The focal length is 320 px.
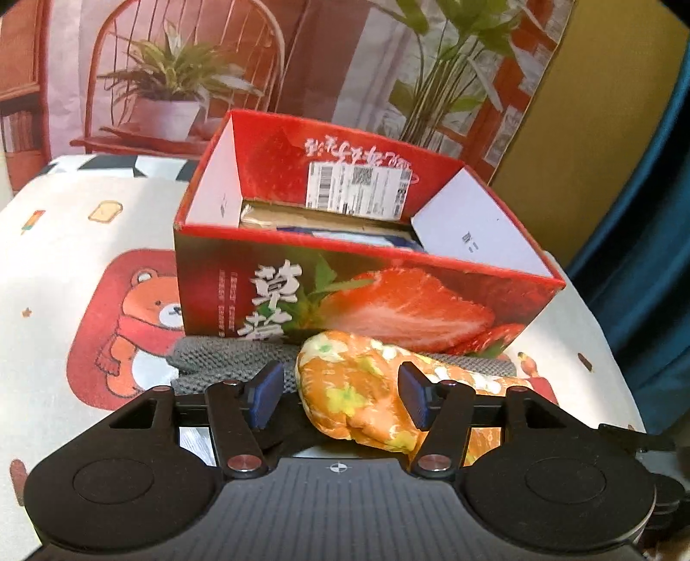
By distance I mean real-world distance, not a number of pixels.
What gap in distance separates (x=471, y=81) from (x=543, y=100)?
0.170m

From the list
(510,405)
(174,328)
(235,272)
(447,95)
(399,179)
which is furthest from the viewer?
(447,95)

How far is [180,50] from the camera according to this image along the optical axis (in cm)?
38.5

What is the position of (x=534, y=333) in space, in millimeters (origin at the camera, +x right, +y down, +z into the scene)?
(242, 55, 338)

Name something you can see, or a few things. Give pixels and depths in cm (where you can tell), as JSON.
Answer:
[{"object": "strawberry carton", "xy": [388, 302], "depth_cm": 20.6}, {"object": "tabletop", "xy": [64, 242], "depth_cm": 24.4}, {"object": "orange floral cloth", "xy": [358, 389]}, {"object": "grey knitted cloth", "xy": [224, 354], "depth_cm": 19.2}]

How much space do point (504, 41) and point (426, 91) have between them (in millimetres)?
200

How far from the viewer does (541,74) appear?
42.8 centimetres

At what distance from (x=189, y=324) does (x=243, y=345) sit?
3.8 cm

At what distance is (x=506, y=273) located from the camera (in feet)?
0.664

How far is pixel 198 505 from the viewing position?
0.044 meters

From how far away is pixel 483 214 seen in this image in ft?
1.025

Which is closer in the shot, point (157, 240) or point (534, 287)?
point (534, 287)

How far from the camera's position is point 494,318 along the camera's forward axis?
0.773 ft

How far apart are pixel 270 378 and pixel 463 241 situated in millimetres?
282

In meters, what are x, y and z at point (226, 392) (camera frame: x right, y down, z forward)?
(-0.035, 0.033, 0.092)

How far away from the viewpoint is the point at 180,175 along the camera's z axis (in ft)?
1.245

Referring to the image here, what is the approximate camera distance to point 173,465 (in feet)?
0.173

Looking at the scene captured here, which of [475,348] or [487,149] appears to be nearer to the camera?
[475,348]
